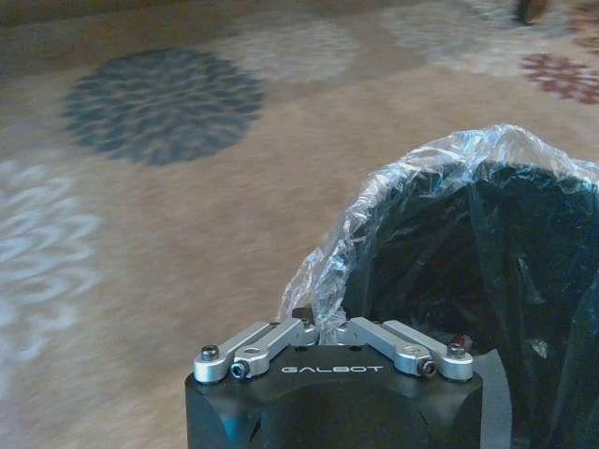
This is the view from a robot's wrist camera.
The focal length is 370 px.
The point at (335, 63) and the point at (157, 368) differ in depth, and the closer of them is the point at (157, 368).
The Euclidean distance from the point at (157, 368) to the point at (160, 372) measures 0.7 cm.
Of the two, the point at (31, 315) and the point at (374, 223), the farther is the point at (31, 315).
The point at (160, 372) has a depth from the camera of 43.0 cm.
Measured in 3D, the distance from the point at (31, 315) to the point at (335, 63) is 76.1 cm.
The point at (448, 251) is at a depth of 23.3 cm.
